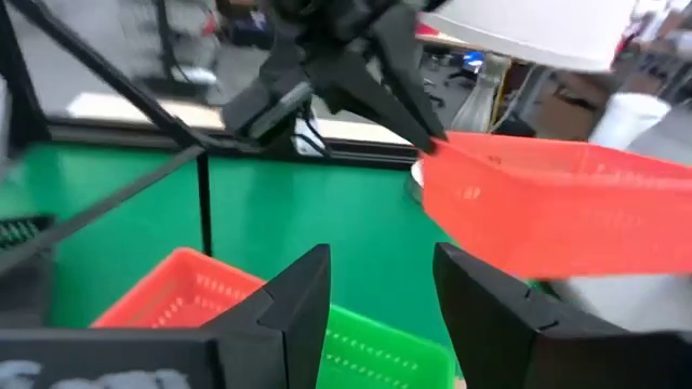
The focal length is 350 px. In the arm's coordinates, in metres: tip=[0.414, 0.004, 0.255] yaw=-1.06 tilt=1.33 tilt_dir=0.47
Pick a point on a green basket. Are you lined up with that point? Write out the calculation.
Green basket: pixel (375, 357)
Spot straight below the gripper: below the image
Error right in the image ≈ 0.036 m
Error up in the image ≈ 0.069 m
Image right, in the arm's axes = (cos(yaw), sin(yaw)) = (cos(-1.06), sin(-1.06)) = (0.489, -0.872)
Image up, in the arm's axes = (-sin(yaw), cos(yaw)) = (0.872, 0.489)
Move = error right × image right + error up × image up = 0.036 × (0.489, -0.872) + 0.069 × (0.872, 0.489) = (0.078, 0.002) m
Target = tip + move = (0.414, 0.004) + (0.078, 0.002) = (0.492, 0.006) m
Length of the move = √(0.078² + 0.002²) = 0.078 m
Lined up (within 0.02 m)? 0.078 ≥ 0.02, so no
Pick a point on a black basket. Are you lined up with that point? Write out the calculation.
Black basket: pixel (25, 280)
Spot straight below the gripper: below the image
Error right in the image ≈ -0.290 m
Error up in the image ≈ 0.152 m
Image right, in the arm's axes = (cos(yaw), sin(yaw)) = (cos(-1.06), sin(-1.06)) = (0.489, -0.872)
Image up, in the arm's axes = (-sin(yaw), cos(yaw)) = (0.872, 0.489)
Move = error right × image right + error up × image up = -0.290 × (0.489, -0.872) + 0.152 × (0.872, 0.489) = (-0.009, 0.327) m
Target = tip + move = (0.414, 0.004) + (-0.009, 0.327) = (0.405, 0.331) m
Length of the move = √((-0.009)² + 0.327²) = 0.327 m
Lined up (within 0.02 m)? 0.327 ≥ 0.02, so no
